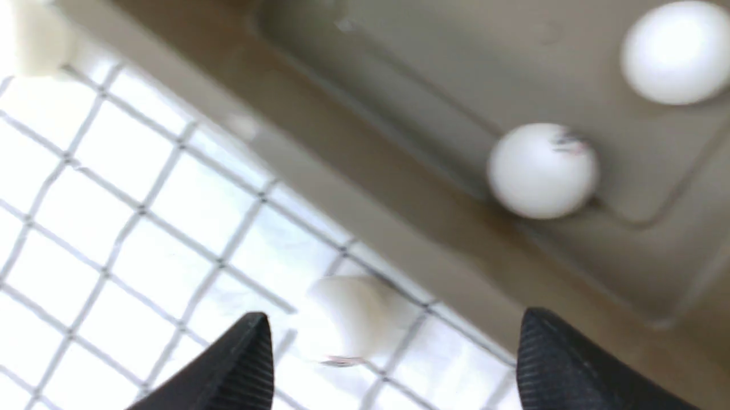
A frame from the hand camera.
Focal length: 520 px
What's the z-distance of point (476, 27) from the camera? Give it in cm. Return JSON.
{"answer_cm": 23.9}

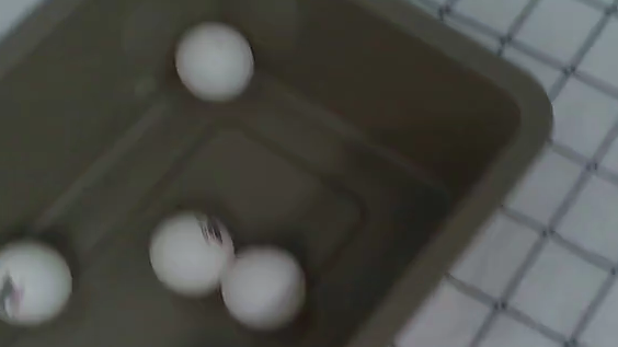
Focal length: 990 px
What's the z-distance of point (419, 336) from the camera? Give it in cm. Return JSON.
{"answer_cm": 47.5}

